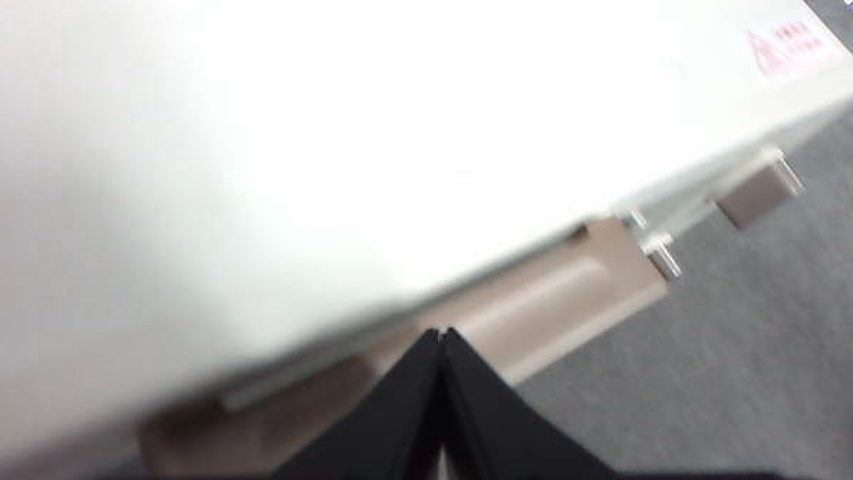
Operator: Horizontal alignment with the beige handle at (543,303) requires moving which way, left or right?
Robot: Right, that's it.
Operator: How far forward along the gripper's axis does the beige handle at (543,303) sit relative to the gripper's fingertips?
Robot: About 1.9 in.
